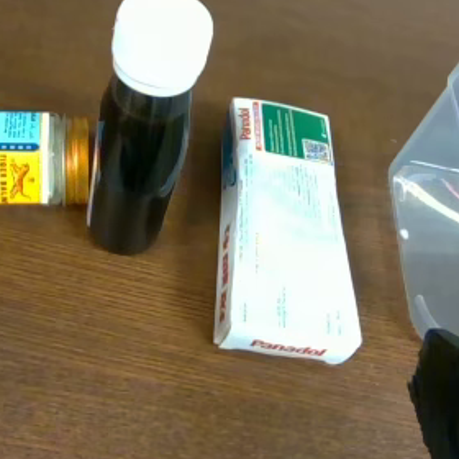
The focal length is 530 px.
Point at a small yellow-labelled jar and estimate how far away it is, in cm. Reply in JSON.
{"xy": [23, 146], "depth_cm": 21.1}
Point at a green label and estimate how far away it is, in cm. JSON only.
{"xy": [294, 128], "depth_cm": 26.0}
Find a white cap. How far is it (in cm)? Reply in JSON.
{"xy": [163, 30], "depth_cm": 16.0}
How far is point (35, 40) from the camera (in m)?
0.31
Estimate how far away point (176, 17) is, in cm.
16.3
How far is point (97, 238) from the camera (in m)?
0.23
